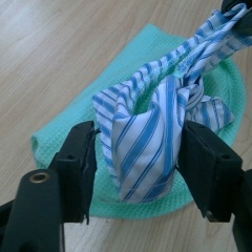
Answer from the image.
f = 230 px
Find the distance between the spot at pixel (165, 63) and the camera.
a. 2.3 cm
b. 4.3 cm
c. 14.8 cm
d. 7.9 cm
c. 14.8 cm
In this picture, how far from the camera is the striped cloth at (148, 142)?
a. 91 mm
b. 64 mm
a. 91 mm
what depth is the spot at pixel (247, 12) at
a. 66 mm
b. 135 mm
b. 135 mm
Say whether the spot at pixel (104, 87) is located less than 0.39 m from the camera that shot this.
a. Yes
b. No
a. Yes
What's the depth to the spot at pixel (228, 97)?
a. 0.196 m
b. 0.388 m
a. 0.196 m
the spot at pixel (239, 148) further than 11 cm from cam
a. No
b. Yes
b. Yes
